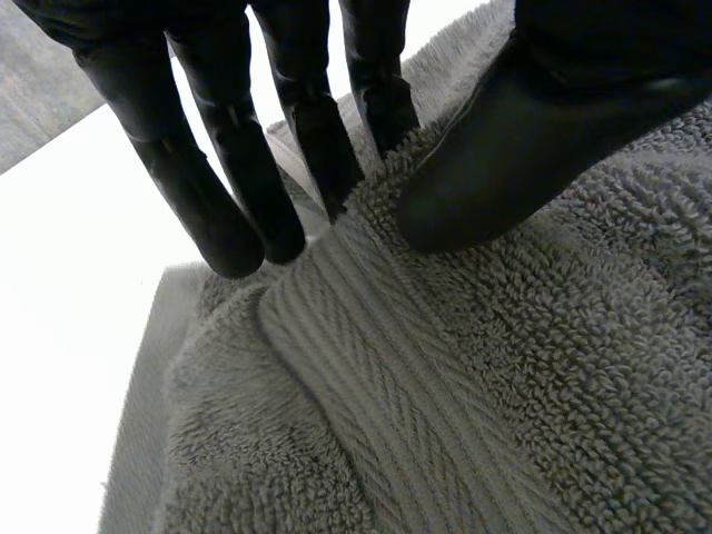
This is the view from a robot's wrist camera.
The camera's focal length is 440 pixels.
Of the point at (3, 246) and the point at (42, 78), the one nearer the lens is the point at (3, 246).
The direct distance between the point at (33, 78) and the point at (27, 208) works out to twenty-four centimetres.
The distance between the lens and the point at (33, 78) is fifty-one centimetres.
Measured from the camera, the point at (36, 75) is fifty-one centimetres away.
